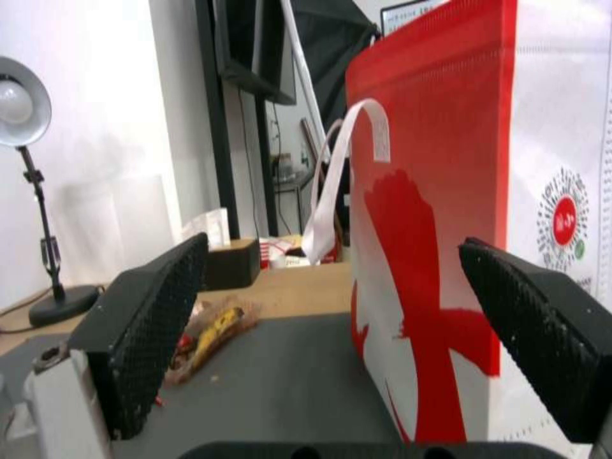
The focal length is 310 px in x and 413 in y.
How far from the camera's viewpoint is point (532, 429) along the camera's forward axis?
16.8 cm

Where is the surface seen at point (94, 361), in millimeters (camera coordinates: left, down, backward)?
(49, 23, -70)

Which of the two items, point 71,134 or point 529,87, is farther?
point 71,134

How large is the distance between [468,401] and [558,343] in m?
0.121

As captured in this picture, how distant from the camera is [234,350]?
51.6 cm

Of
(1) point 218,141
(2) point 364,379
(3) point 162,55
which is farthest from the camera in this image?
(1) point 218,141

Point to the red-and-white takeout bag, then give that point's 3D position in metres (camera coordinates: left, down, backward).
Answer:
[447,192], at (-0.079, -0.016, -0.175)

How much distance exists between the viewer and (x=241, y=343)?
532 millimetres

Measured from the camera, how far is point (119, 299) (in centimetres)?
8.5

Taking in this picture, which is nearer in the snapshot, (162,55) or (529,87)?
(529,87)

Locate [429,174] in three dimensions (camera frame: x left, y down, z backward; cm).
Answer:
(-7.4, -2.5, -18.8)

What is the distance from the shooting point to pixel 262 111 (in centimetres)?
140.3

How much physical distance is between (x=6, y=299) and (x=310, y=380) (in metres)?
1.117

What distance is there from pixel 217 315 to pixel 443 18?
538 mm

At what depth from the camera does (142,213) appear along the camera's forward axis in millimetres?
820

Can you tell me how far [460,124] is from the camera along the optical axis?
15.8 cm

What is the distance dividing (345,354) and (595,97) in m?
0.376

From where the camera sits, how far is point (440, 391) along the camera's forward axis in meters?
0.209
